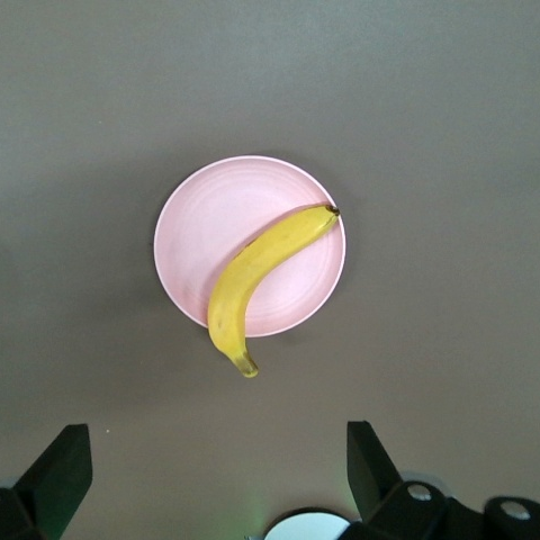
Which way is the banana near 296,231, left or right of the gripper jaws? Going by the photo, right.
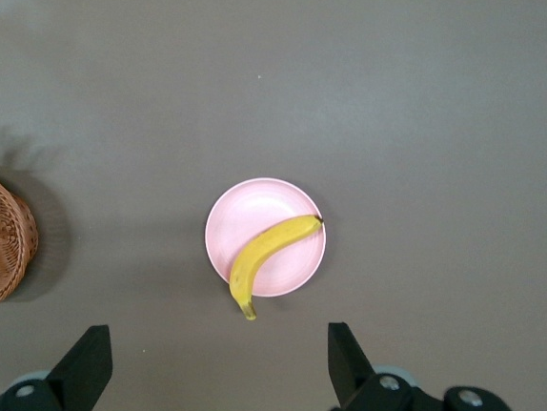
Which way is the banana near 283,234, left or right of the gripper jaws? Going by the photo, right.
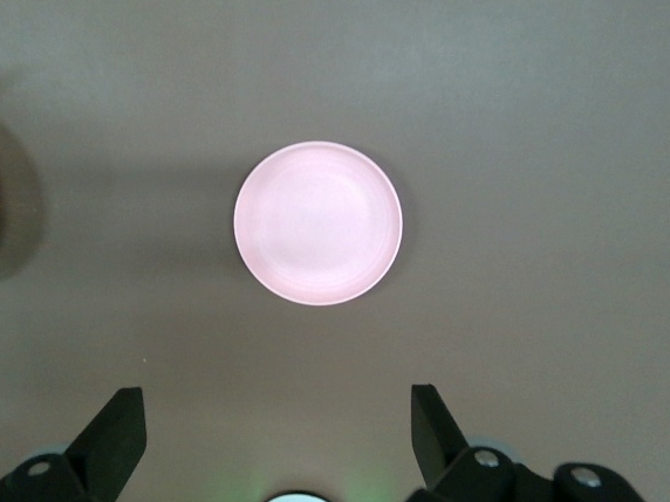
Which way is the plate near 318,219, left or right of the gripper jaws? Going by the photo, right.
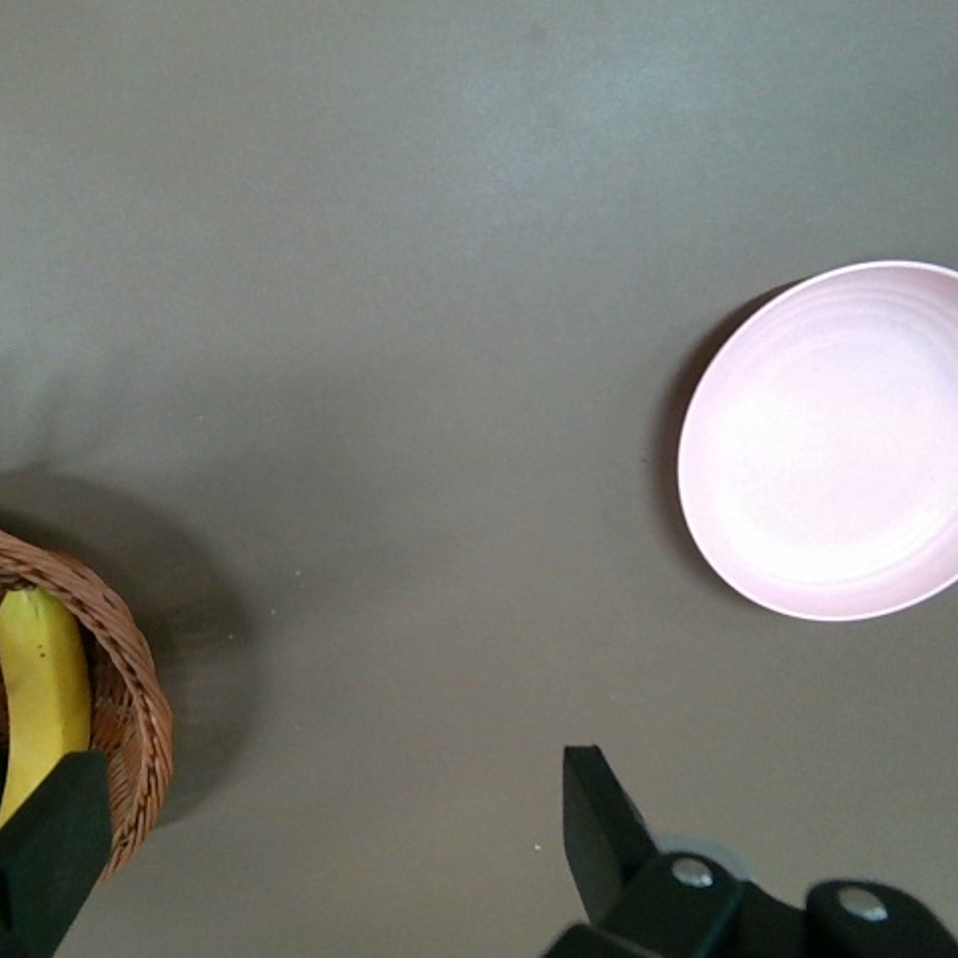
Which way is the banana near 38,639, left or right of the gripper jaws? Going by the photo, left.
